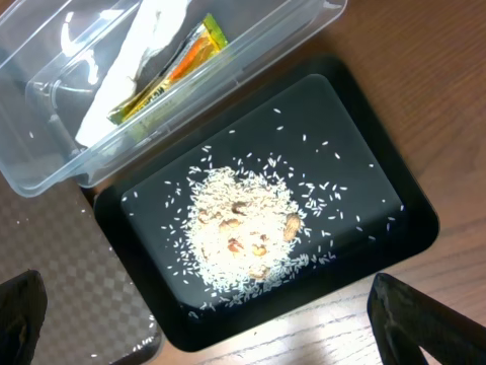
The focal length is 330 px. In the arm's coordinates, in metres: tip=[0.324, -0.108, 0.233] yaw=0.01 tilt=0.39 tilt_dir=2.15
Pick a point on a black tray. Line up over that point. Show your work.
Black tray: at (312, 102)
Where the gripper would land: (257, 193)
Offset right in the image ~ 0.049 m
Offset up in the image ~ 0.087 m
Image right, in the arm's axes = (cos(yaw), sin(yaw)) = (cos(0.01), sin(0.01)) = (1.000, 0.010)
Image up, in the arm's axes = (-sin(yaw), cos(yaw)) = (-0.010, 1.000)
Move = offset right * image right + offset up * image up = 0.049 * (1.000, 0.010) + 0.087 * (-0.010, 1.000) = (0.048, 0.087) m
Target = tip + move = (0.324, -0.108) + (0.048, 0.087) = (0.372, -0.021) m
Distance to move = sqrt(0.048**2 + 0.087**2) = 0.099 m
Lined up already (within 0.02 m)? 0.099 >= 0.02, so no
